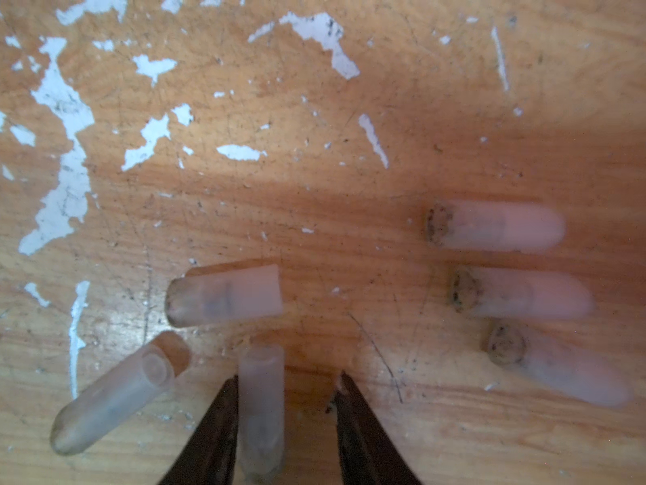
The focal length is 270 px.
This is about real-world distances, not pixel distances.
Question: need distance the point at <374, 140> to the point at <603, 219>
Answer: around 8.6 cm

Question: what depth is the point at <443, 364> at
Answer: around 10.6 cm

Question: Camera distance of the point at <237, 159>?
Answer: around 9.1 cm

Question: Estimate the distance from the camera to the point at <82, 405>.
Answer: around 7.9 cm

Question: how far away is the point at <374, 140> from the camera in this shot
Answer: around 9.7 cm

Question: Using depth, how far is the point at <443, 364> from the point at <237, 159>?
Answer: around 10.1 cm

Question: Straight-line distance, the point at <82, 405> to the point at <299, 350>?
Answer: around 7.2 cm

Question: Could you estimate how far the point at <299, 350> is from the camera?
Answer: around 9.8 cm

